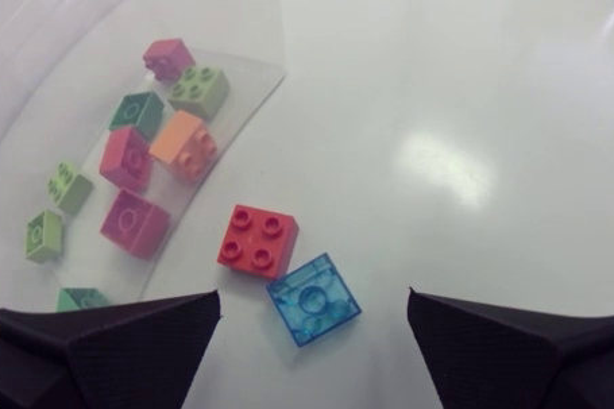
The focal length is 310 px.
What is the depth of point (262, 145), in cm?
18.5
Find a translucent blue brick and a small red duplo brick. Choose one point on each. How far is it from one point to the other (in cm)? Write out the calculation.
Translucent blue brick: at (315, 301), depth ≈ 13.1 cm
Small red duplo brick: at (258, 244), depth ≈ 14.4 cm
Gap across the image ≈ 3.6 cm
Depth gap = 14.4 - 13.1 = 1.3 cm
Distance = √(gap across the image² + depth gap²) = √(3.6² + 1.3²) = 3.8 cm
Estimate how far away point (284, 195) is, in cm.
17.2
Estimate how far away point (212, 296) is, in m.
0.102
